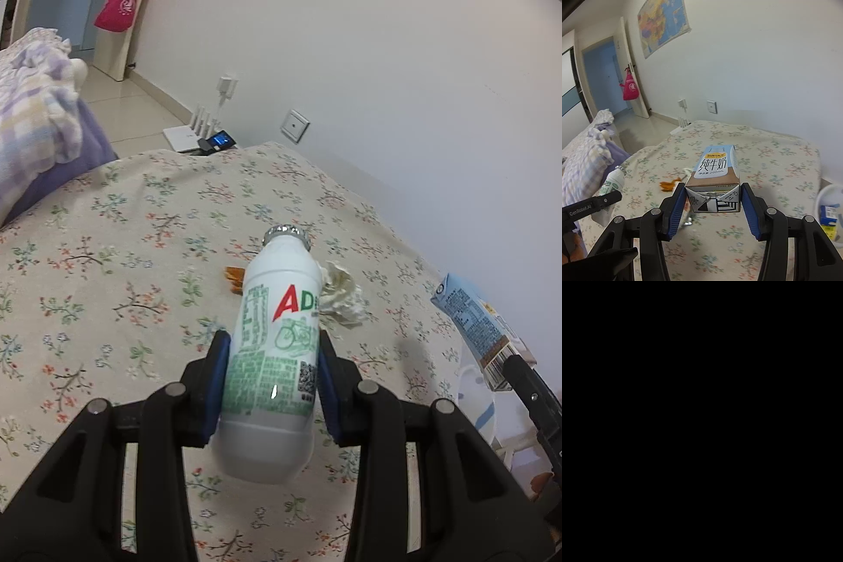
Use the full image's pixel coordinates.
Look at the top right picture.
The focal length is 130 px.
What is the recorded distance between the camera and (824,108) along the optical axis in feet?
1.147

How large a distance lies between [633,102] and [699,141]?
2.291 metres

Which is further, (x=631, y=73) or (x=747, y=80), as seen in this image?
(x=631, y=73)

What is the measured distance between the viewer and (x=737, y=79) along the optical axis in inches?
25.49

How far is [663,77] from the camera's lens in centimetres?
125.2

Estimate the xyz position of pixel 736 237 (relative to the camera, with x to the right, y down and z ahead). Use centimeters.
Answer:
(6.2, 18.6, 19.9)

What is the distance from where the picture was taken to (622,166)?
0.450 meters

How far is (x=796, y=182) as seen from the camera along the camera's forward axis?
262 mm

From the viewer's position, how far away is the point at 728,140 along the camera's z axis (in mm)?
475

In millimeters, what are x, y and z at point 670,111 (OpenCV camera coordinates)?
(-376, -343, 1527)

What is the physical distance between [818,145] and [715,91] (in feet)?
2.188

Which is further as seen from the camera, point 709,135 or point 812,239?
point 709,135

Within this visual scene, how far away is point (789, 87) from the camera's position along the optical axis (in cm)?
44.5

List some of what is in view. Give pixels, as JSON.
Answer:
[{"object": "white waste bin", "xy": [839, 214]}]

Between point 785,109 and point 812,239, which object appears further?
point 785,109

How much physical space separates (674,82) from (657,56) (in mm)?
407

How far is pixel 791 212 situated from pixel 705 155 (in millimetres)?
230

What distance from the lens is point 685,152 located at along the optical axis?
476mm
